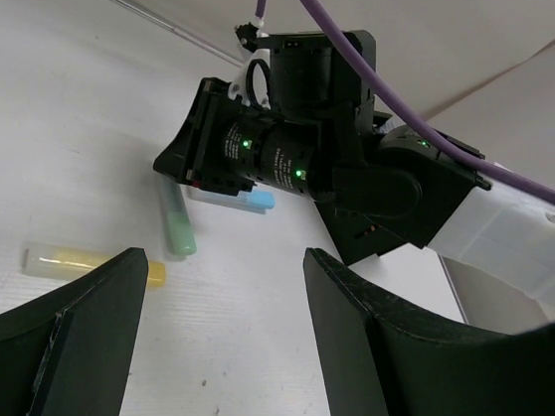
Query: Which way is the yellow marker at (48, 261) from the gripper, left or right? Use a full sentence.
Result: In this image, the yellow marker at (48, 261) sits on the gripper's left.
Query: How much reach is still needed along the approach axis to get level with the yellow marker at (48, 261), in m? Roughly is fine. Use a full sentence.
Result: For the fingertips to be even with the yellow marker at (48, 261), the arm must advance 0.08 metres.
